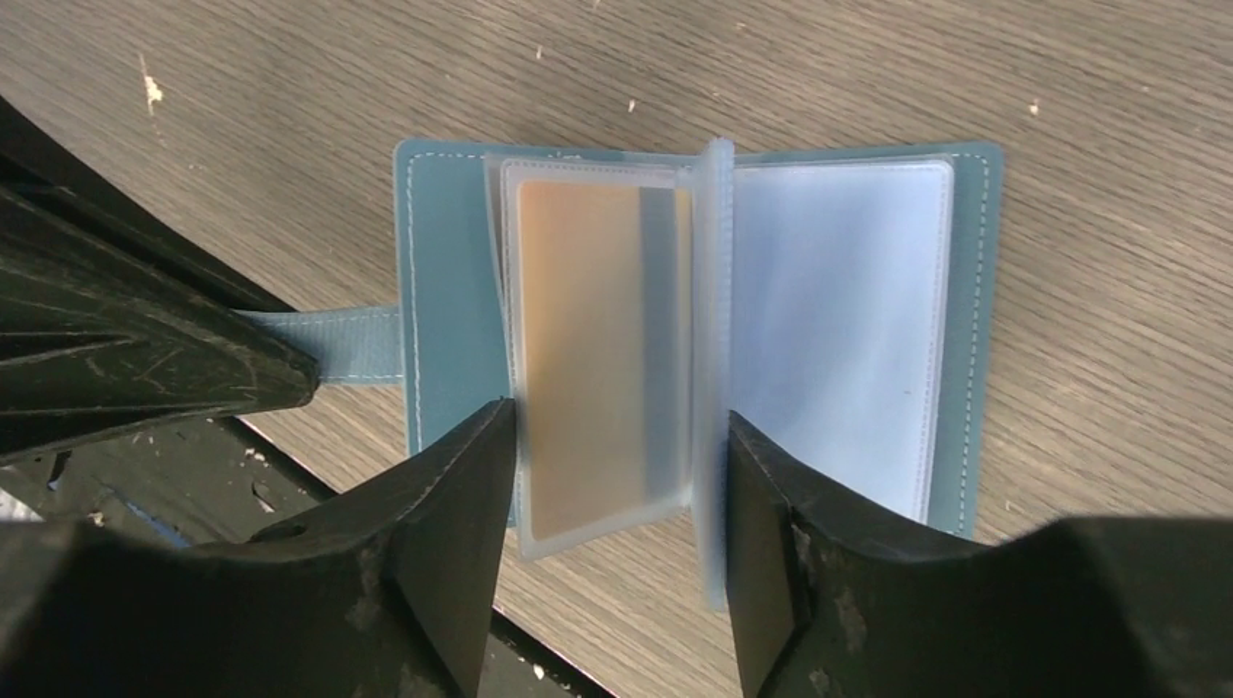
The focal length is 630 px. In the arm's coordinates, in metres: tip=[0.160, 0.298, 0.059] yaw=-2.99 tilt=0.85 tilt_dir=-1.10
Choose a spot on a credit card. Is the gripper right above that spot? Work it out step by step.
Credit card: pixel (582, 364)
Going straight down, the gripper lands at: (618, 416)
Offset right in the image: about -0.007 m
Offset up in the image: about 0.014 m
Image right, in the arm's axes = (cos(yaw), sin(yaw)) = (cos(-2.99), sin(-2.99)) = (-0.989, -0.151)
Image up, in the arm's axes = (-sin(yaw), cos(yaw)) = (0.151, -0.989)
Move = offset right * image right + offset up * image up = -0.007 * (-0.989, -0.151) + 0.014 * (0.151, -0.989) = (0.009, -0.013) m
Target = tip + move = (0.160, 0.298) + (0.009, -0.013) = (0.169, 0.285) m
Length of the move = sqrt(0.009^2 + (-0.013)^2) = 0.016 m
Lined up (within 0.02 m)? 0.016 < 0.02, so yes
